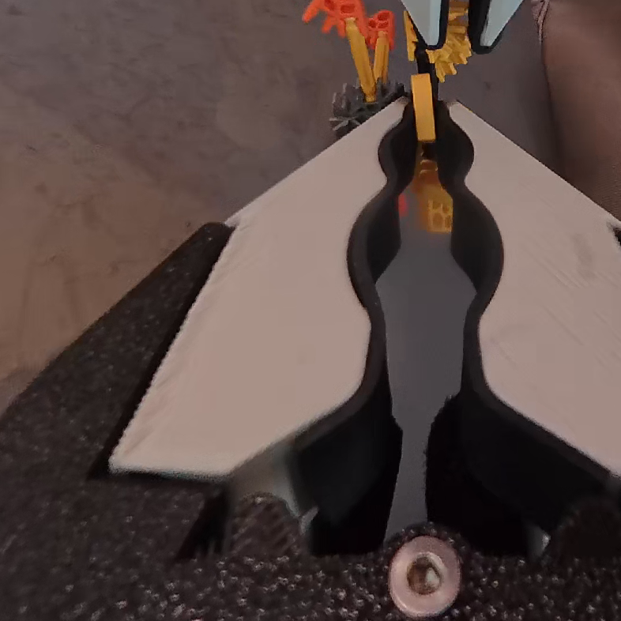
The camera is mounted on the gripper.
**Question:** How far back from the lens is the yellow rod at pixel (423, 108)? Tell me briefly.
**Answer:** Estimated at 4.8 inches.

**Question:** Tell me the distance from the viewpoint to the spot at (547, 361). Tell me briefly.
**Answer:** 2.9 inches or so.

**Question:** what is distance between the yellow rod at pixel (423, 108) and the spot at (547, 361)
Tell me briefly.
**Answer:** Around 2.6 inches, point to point.

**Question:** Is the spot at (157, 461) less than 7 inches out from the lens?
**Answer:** Yes

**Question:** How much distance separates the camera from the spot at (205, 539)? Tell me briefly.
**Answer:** About 2.7 inches.

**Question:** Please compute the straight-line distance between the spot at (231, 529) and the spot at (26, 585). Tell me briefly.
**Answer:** Straight line: 0.7 inches.

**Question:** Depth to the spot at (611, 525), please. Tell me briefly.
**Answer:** I'd estimate 2.4 inches.

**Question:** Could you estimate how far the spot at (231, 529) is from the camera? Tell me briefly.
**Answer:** Looks like 2.7 inches.

